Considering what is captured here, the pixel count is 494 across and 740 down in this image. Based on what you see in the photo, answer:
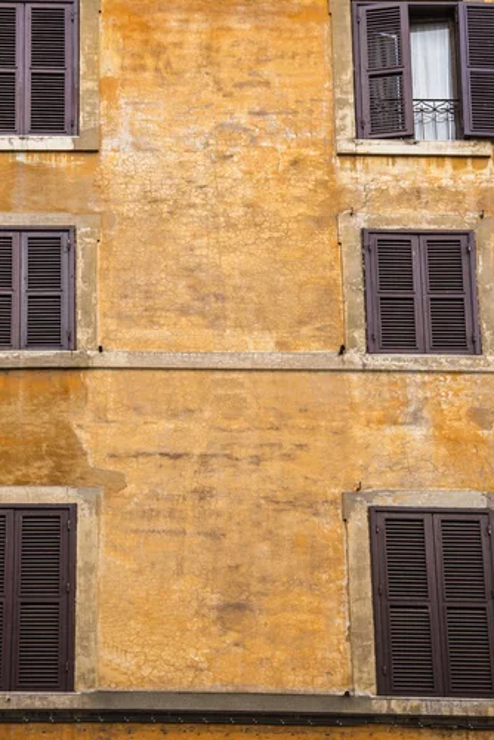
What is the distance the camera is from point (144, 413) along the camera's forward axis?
713 inches

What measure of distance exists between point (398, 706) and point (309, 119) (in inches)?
257

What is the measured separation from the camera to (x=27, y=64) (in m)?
19.3

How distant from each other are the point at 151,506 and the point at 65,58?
17.1ft

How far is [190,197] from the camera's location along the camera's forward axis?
62.0 ft

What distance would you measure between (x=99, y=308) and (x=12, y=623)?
3465mm

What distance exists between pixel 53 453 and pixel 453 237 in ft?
16.2

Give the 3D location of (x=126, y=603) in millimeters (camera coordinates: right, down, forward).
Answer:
(-1215, 2347, 17477)

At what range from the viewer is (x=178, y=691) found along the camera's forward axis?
17221mm

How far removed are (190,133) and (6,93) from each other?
6.86ft

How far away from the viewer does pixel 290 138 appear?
19205 millimetres

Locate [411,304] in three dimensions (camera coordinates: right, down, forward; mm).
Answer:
(1776, -709, 18680)

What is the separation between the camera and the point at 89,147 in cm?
1900

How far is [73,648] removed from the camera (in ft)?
56.8

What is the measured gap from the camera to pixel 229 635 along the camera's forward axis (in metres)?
17.5

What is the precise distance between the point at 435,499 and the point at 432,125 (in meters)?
4.44

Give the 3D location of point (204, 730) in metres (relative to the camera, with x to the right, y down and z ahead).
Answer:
(-0.42, 3.55, 17.13)

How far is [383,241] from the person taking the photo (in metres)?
18.8
